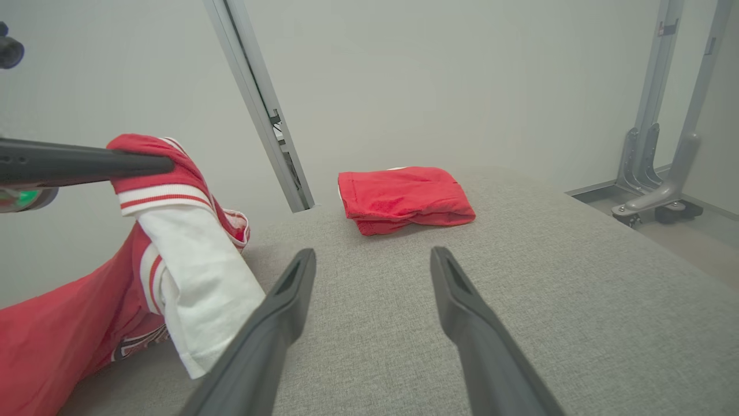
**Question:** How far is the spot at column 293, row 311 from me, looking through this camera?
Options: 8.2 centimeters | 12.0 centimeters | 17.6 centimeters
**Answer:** 8.2 centimeters

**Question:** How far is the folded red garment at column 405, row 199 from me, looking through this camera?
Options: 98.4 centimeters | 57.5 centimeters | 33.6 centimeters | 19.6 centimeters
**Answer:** 33.6 centimeters

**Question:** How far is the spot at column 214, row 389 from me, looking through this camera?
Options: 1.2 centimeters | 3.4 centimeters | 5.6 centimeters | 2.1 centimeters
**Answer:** 5.6 centimeters

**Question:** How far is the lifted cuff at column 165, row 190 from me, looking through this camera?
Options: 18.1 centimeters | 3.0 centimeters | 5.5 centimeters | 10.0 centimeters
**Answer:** 18.1 centimeters

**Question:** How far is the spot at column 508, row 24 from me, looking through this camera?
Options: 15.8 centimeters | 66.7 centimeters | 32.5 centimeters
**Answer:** 66.7 centimeters

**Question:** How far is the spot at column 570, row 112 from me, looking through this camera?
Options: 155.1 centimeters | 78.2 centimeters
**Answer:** 78.2 centimeters

